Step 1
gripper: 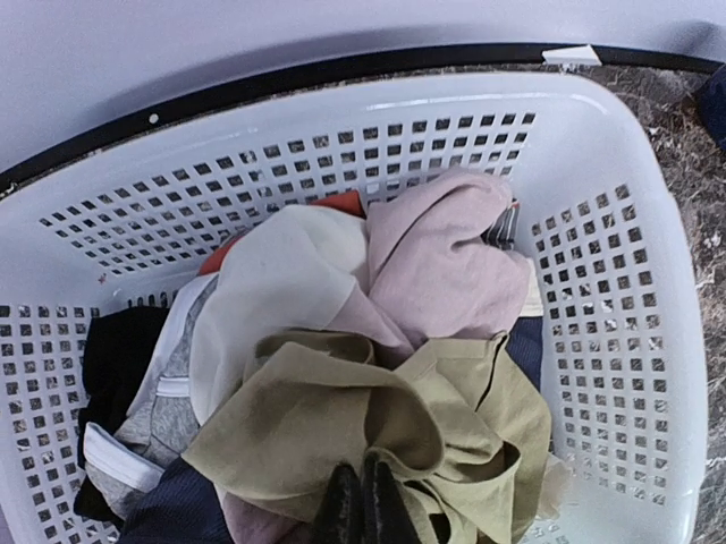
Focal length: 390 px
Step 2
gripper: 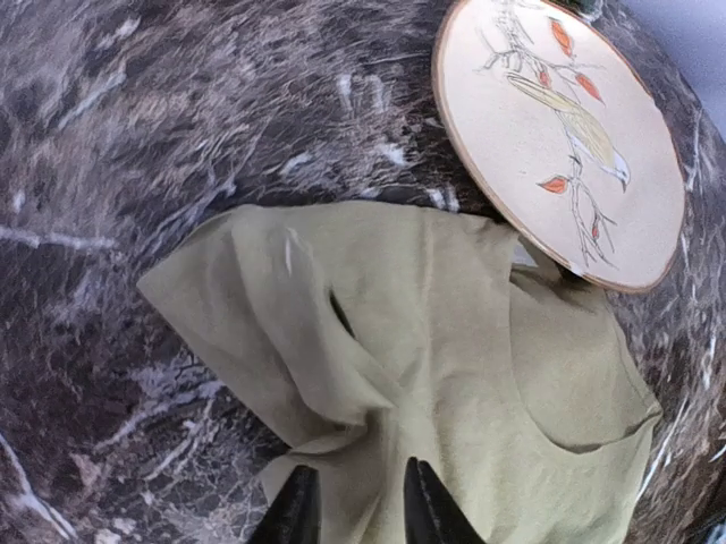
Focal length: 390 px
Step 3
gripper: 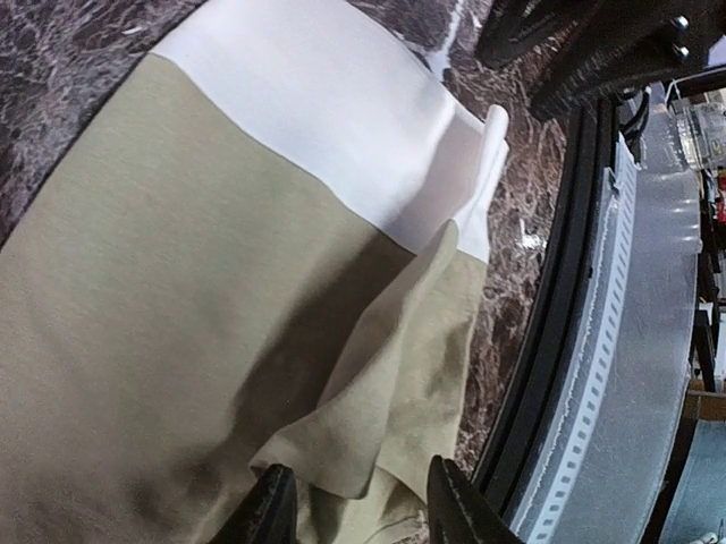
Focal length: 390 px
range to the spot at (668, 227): 0.371 meters.
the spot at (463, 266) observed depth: 0.149 meters.
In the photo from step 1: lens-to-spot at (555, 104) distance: 0.148 meters.
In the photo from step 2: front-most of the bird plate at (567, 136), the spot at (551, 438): The spot at (551, 438).
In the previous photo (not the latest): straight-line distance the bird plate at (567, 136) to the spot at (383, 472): 0.202 meters.
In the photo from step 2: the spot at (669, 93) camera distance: 0.264 meters.
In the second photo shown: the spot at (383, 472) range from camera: 0.129 meters.
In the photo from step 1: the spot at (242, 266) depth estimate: 0.151 meters.
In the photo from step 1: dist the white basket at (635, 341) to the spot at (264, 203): 0.196 meters.
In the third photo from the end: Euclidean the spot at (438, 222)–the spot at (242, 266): 0.090 meters.
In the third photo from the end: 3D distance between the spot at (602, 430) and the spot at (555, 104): 0.172 meters.
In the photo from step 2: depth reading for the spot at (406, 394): 0.145 meters.
